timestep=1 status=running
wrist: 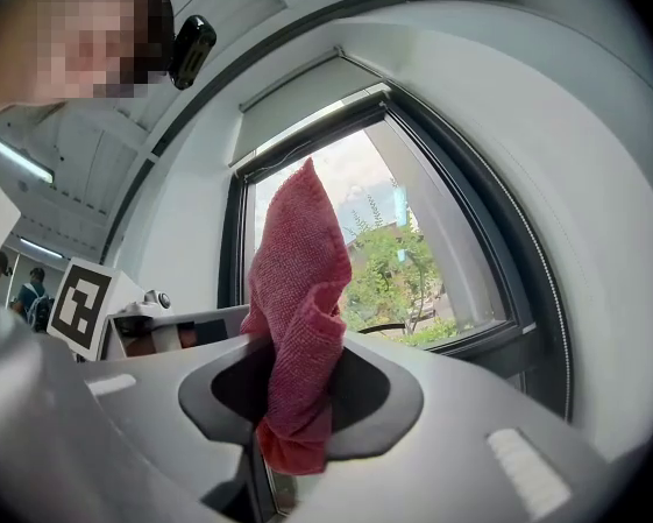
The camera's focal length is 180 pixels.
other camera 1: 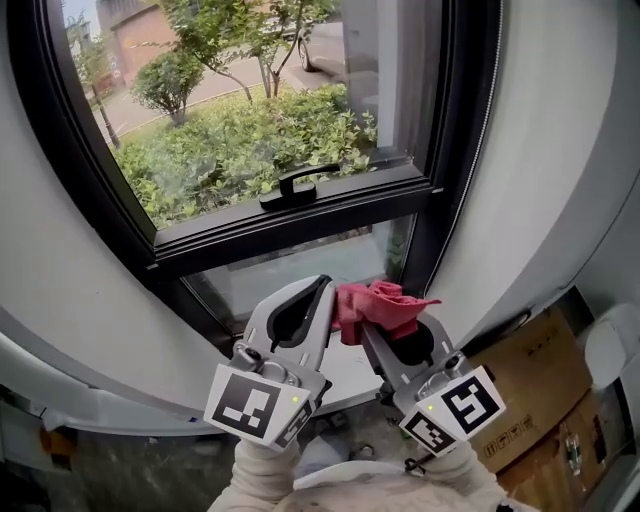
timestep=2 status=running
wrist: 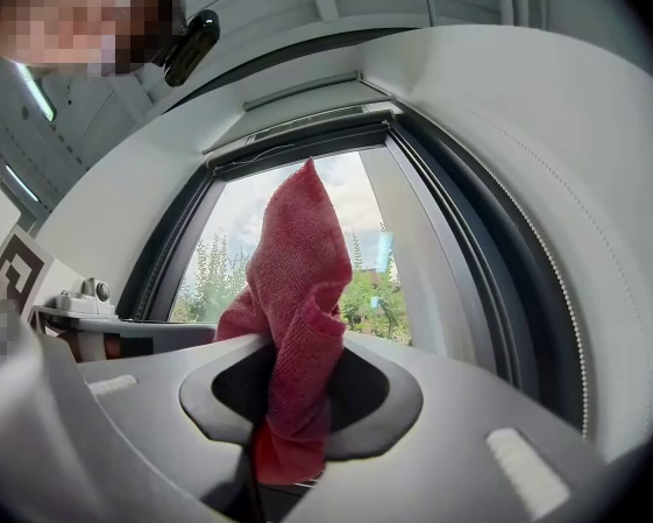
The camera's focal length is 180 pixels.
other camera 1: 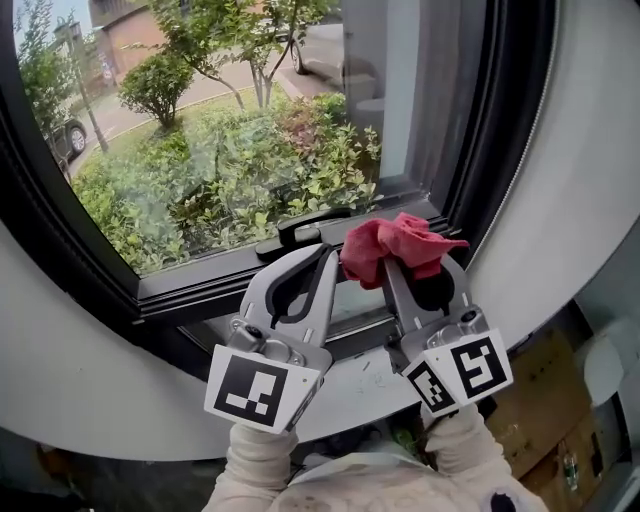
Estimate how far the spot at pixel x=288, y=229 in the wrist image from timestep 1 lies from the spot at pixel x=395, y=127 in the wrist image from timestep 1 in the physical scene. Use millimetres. Roughly 667 millimetres
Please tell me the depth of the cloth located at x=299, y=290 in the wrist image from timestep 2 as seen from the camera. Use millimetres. Roughly 83 millimetres
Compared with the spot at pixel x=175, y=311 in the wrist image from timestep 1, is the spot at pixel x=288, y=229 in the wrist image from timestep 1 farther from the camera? No
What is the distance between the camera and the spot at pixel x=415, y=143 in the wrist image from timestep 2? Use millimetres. Roughly 349 millimetres
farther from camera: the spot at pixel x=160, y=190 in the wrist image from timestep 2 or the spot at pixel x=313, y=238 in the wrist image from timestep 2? The spot at pixel x=160, y=190 in the wrist image from timestep 2
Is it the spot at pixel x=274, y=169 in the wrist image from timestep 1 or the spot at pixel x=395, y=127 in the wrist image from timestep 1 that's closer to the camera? The spot at pixel x=395, y=127 in the wrist image from timestep 1
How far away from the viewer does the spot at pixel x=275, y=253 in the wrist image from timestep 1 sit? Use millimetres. Roughly 86 millimetres
